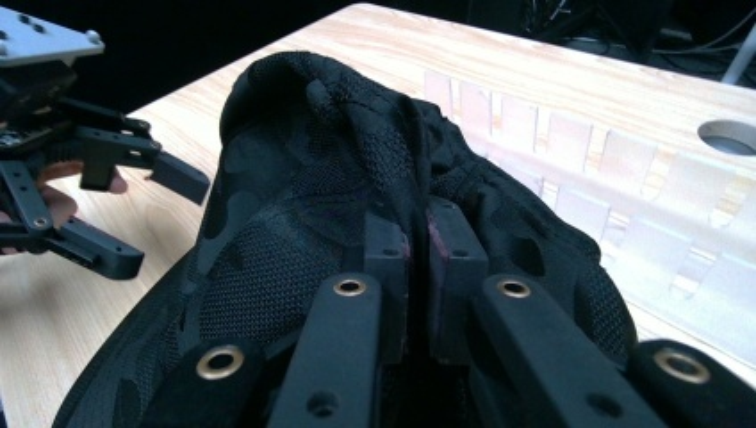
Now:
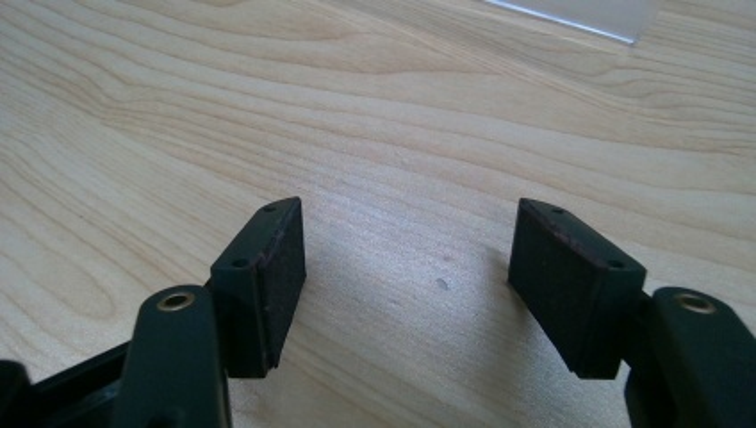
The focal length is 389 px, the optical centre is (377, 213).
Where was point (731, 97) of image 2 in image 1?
out of view
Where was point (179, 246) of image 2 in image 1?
out of view
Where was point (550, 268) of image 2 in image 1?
on the gripper
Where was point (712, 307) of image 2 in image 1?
on the gripper
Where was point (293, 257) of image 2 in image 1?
on the gripper
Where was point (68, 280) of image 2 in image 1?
out of view
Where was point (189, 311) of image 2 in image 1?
on the gripper
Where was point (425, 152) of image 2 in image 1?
out of view
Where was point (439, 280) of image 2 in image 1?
out of view
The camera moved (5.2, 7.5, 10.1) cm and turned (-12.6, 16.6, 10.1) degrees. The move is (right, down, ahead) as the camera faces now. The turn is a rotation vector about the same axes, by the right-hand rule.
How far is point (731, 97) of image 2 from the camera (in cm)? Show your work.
Match in image 1: out of view, so can't triangulate
Estimated depth ≈ 14.0 cm
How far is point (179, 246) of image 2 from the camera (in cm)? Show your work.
Match in image 1: out of view, so can't triangulate
Estimated depth ≈ 11.1 cm
